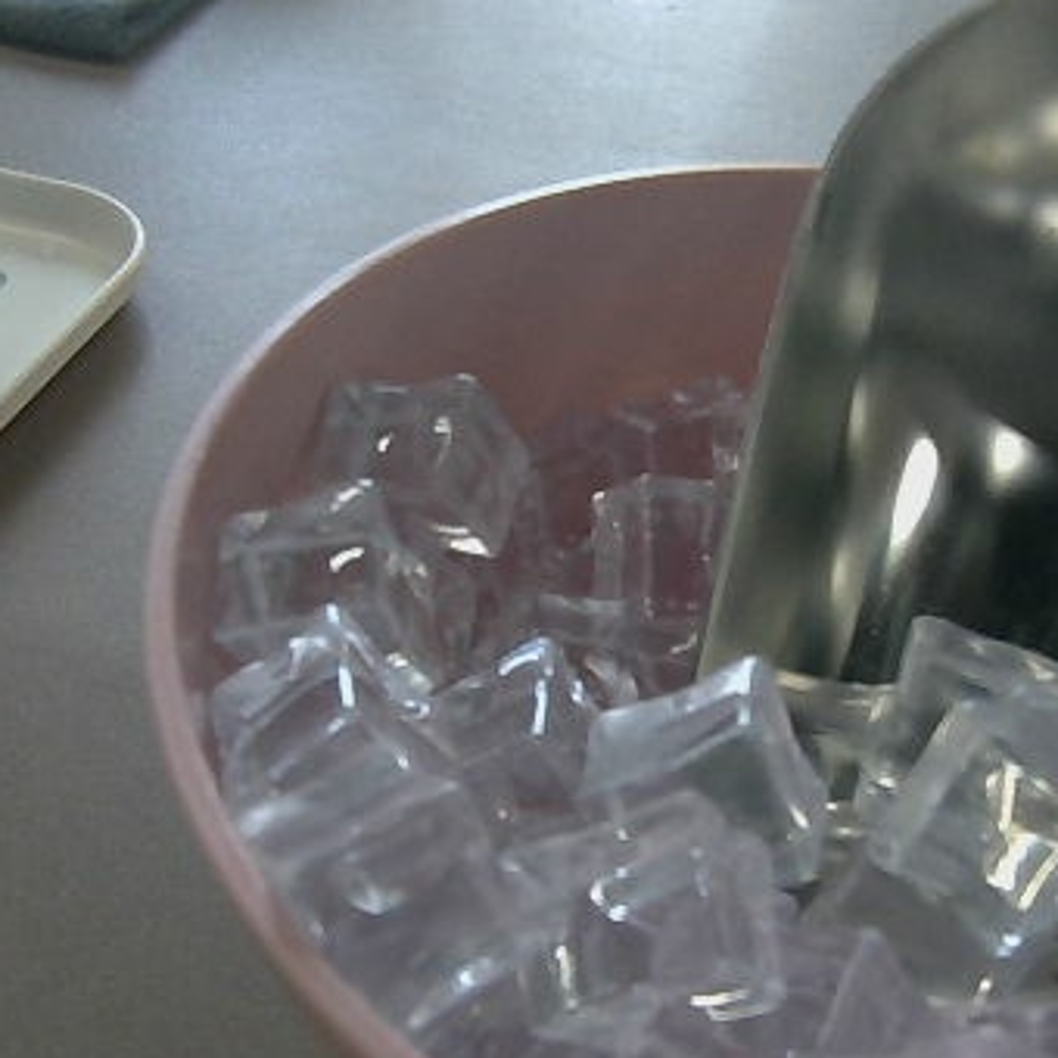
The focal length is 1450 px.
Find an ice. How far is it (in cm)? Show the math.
Position in the image: (714, 739)
Edge pixels: (627, 706), (822, 795)
Size in the image = √((822 − 627)² + (795 − 706)²) = 214 px
True size ≈ 2.9 cm
Distance from the camera = focal length × true size / size in the image = 1450 × 2.9 / 214 = 19.6 cm
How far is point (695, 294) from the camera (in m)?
0.258
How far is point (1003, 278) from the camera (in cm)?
21.2
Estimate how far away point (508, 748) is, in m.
0.201
